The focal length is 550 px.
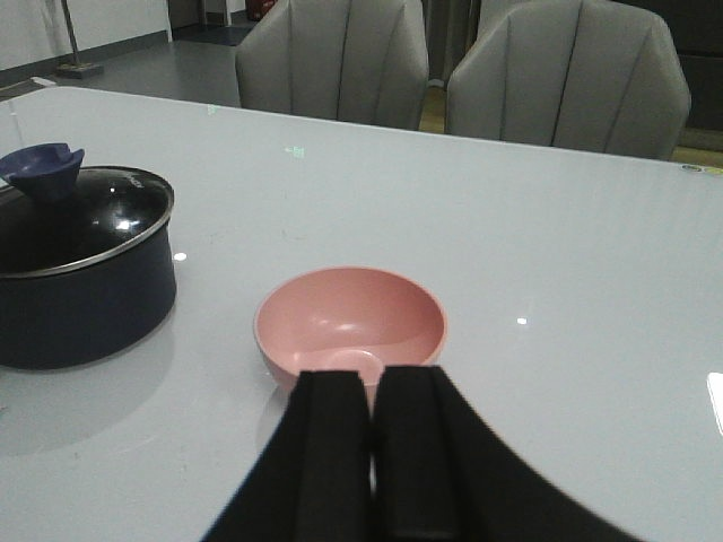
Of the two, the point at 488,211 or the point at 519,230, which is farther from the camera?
the point at 488,211

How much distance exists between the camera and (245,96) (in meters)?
1.317

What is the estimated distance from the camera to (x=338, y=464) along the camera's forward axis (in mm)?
81

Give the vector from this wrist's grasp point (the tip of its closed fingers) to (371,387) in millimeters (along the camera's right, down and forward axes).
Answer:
(5, 50, 231)

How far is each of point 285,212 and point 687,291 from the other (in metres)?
0.422

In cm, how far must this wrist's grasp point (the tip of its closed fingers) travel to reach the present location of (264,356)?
24.8

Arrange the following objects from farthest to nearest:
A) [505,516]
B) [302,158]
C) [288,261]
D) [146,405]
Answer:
[302,158] → [288,261] → [146,405] → [505,516]

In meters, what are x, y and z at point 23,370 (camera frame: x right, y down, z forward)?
(-0.252, 0.085, 0.422)

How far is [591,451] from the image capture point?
0.368m

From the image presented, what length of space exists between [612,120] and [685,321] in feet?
2.462

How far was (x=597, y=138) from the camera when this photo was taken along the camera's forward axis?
1.149 m

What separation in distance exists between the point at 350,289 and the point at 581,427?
0.193 m

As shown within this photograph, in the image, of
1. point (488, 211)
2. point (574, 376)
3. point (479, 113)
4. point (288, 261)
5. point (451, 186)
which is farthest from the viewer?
point (479, 113)

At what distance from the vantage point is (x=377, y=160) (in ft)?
2.602

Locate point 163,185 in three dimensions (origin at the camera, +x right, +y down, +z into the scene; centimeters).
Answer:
(-16.8, -6.2, 48.1)

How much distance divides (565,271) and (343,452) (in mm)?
515

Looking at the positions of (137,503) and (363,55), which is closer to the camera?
(137,503)

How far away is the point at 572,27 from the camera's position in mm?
1149

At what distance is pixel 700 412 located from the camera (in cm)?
39.8

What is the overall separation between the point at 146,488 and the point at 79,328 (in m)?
0.132

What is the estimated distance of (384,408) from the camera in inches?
3.70

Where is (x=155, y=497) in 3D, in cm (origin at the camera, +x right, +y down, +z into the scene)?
(-12.1, 14.2, 33.3)

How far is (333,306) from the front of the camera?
443 millimetres

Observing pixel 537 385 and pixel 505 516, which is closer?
pixel 505 516

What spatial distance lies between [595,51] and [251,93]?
0.751 metres

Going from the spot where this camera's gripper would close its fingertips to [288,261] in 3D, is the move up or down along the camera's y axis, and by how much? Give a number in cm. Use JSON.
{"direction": "up", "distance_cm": 2.8}

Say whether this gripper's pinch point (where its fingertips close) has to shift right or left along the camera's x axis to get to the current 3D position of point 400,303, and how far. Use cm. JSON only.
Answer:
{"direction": "right", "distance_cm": 3.0}
